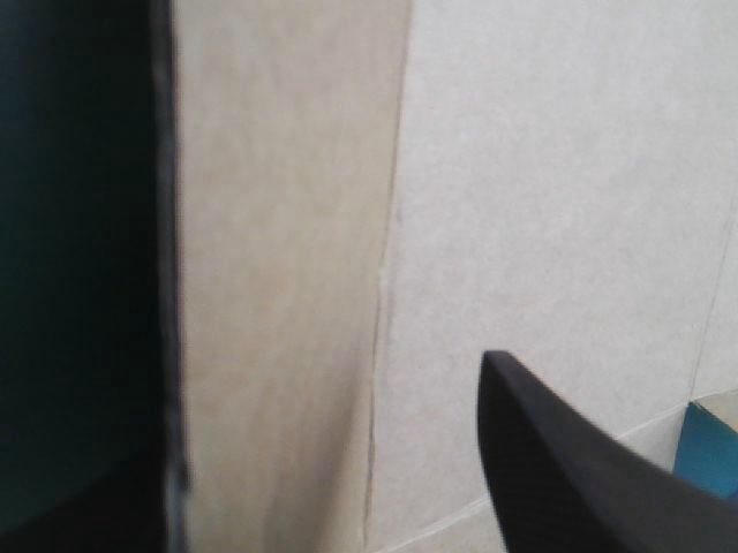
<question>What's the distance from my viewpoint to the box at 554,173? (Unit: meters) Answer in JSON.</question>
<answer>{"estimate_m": 0.175}</answer>
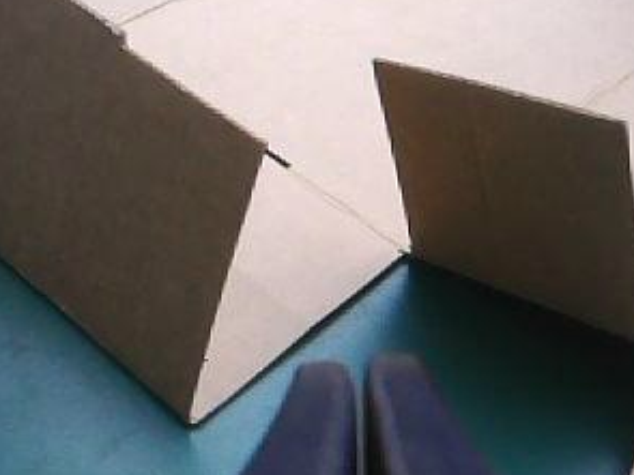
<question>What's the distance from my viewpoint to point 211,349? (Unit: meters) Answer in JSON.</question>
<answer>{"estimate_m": 0.347}</answer>
